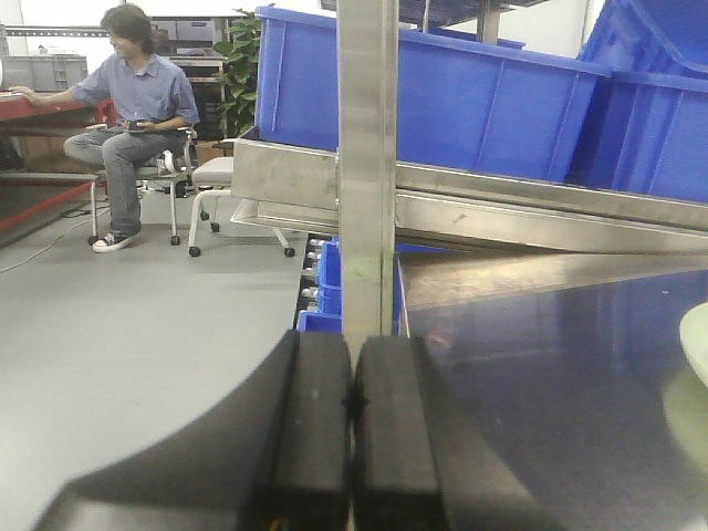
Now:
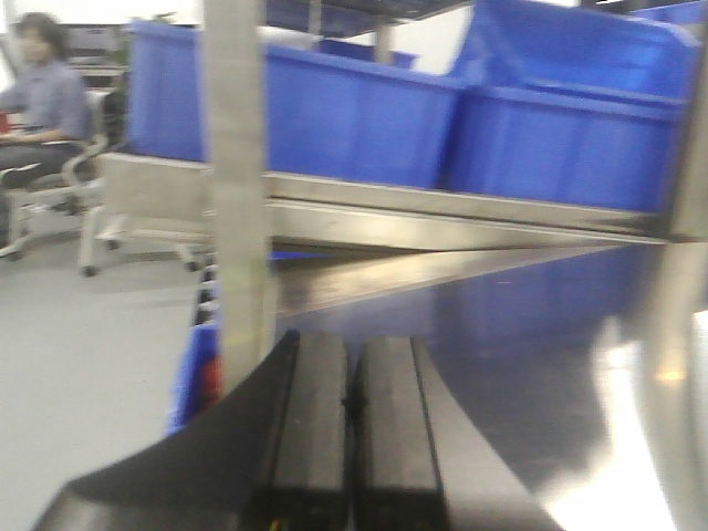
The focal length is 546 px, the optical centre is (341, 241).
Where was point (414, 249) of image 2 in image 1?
[550, 249]
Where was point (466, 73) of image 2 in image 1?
[601, 59]
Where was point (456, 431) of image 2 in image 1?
on the gripper
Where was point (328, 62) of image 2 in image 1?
[460, 46]
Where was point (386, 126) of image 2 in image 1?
[519, 115]
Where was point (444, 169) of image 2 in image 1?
[579, 163]
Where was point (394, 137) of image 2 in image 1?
[527, 127]
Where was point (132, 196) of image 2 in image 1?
[260, 181]
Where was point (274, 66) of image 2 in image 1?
[405, 52]
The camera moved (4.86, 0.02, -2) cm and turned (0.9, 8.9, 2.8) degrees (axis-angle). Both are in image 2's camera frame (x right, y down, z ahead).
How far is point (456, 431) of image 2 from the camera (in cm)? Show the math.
Match in image 1: it moves with the camera, so can't triangulate
Estimated depth ≈ 8.3 cm
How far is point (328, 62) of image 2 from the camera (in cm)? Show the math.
Match in image 1: (460, 46)
Lens distortion: small
Corrected for the turn = (460, 46) rotated by (-0.9, -8.9, -2.8) degrees = (364, 56)
Disparity in x = 364 − 328 = 36 px
Pixels from centre = 364 − 341 = 23 px
Depth = (focal length × move right − pixels from centre × move ahead) / disparity = (546 × 4.86 − 23 × (-2)) / 36 = (2653.56 − (-46)) / 36 = 2699.56 / 36 = 75.0 cm
